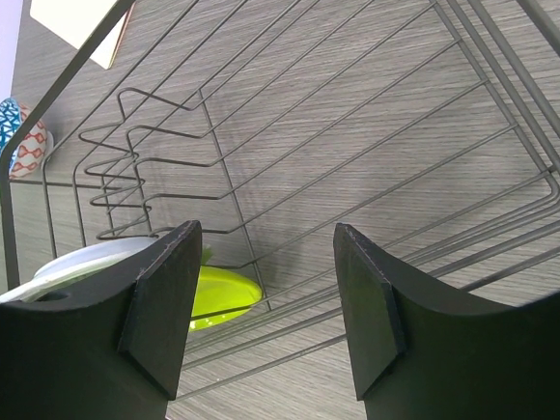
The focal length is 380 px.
> Which way do we move the lime-green plate located at (x=223, y=290) to line it up with the gripper, right or left in the photo?
right
> Would the fingertips stop short of being level with the lime-green plate located at (x=223, y=290) if the gripper moved 4 centimeters the way it points? Yes or no?
no
> Direction in the image for moving the dish rack located at (x=281, y=126) to the lime-green plate located at (x=223, y=290)? Answer up or down.
down
> With a forward move of 30 centimeters, do the fingertips end up short of where they'd be level with the dish rack located at (x=281, y=126)? Yes or no?
no
